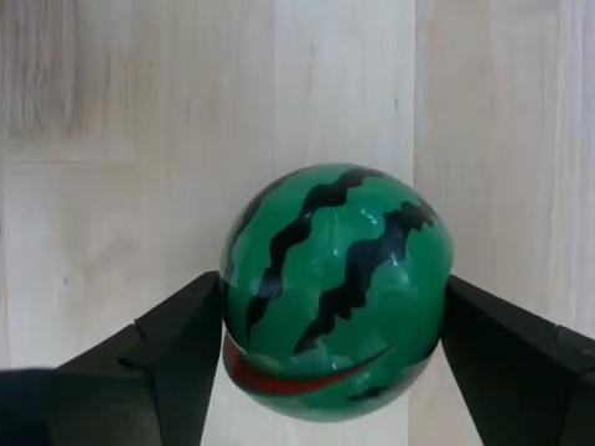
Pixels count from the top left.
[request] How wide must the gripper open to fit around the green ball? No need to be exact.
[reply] Approx. 53 millimetres.
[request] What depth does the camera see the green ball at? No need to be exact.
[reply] Approx. 85 millimetres.
